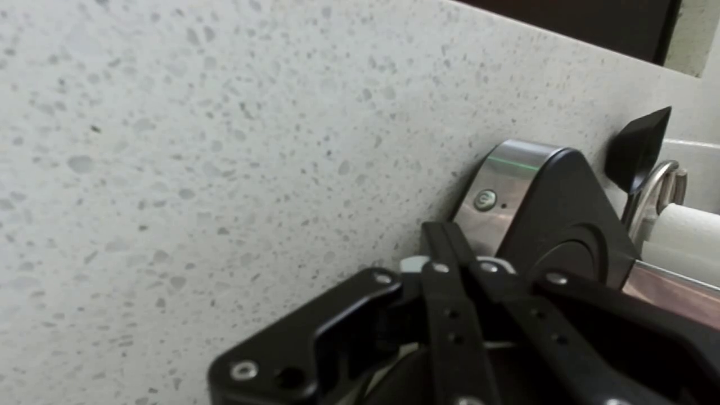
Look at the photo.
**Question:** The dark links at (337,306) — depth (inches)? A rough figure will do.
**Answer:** 4 in.

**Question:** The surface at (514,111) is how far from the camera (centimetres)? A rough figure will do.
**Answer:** 21 cm.

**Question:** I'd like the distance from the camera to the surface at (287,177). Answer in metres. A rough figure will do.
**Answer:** 0.13 m.

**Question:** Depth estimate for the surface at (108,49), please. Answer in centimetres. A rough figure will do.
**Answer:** 9 cm.

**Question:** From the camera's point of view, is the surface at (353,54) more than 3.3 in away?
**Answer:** Yes.

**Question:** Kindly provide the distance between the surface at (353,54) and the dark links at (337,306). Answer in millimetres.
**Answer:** 82 mm.

